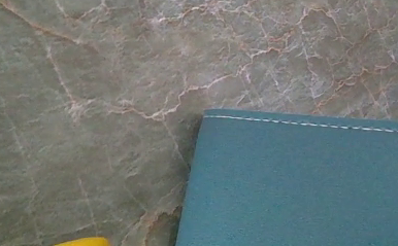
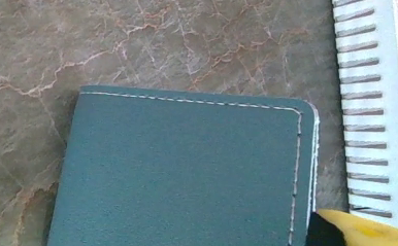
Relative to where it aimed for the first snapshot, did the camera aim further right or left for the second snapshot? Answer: Right.
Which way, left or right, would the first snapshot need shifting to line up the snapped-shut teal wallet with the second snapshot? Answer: Left.
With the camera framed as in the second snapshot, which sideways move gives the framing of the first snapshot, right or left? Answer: Left.
